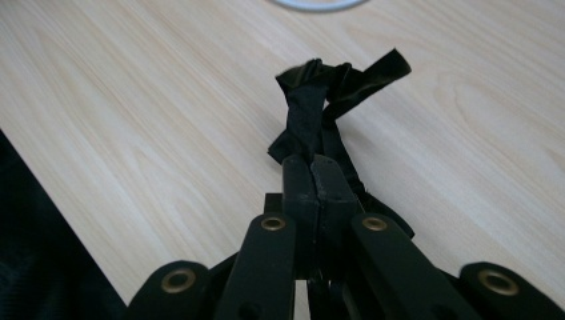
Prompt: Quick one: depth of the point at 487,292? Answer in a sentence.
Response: Relative to the camera, the point at 487,292 sits at a depth of 53 millimetres.

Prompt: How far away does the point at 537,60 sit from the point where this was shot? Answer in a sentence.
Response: The photo places the point at 537,60 at a depth of 198 millimetres.

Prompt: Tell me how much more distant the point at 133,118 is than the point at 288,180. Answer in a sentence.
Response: The point at 133,118 is more remote from the camera than the point at 288,180 by 122 millimetres.

